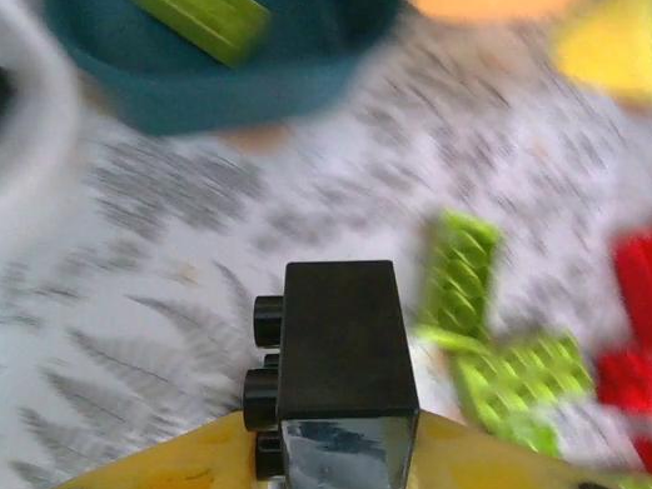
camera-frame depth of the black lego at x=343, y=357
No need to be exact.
~83 mm
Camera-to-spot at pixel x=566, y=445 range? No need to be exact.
~246 mm
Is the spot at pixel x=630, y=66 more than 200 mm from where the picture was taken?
no
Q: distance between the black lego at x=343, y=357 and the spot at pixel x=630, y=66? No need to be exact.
~103 mm
